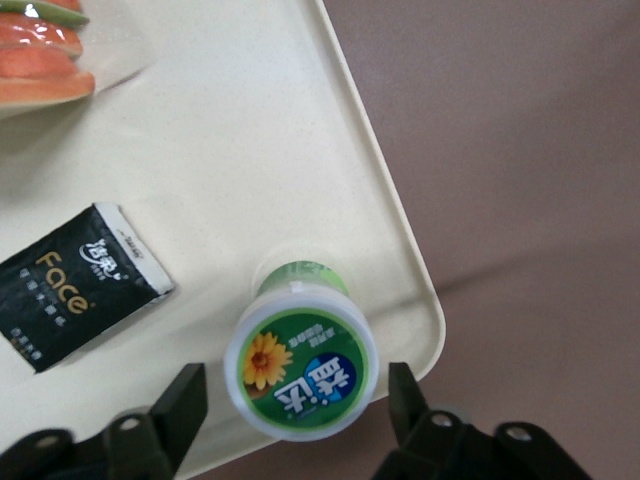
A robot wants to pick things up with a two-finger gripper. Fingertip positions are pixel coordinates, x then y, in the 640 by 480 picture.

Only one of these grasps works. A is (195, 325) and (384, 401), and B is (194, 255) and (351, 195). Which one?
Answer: A

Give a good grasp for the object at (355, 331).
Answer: [[209, 344], [394, 339]]

